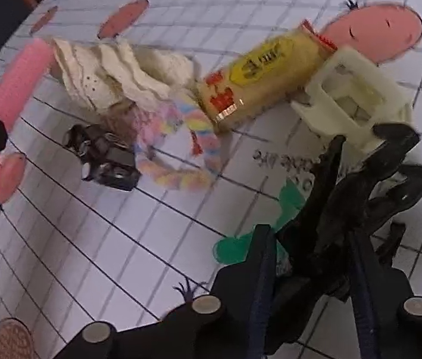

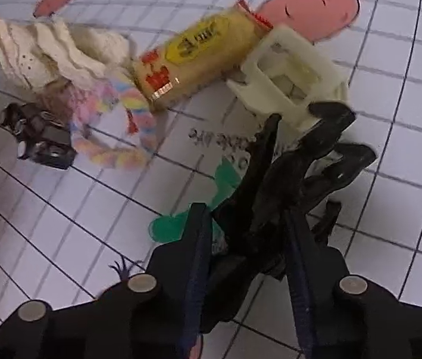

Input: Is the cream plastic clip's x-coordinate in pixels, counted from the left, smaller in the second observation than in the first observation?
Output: Yes.
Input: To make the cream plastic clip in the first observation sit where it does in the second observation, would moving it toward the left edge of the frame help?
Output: Yes.
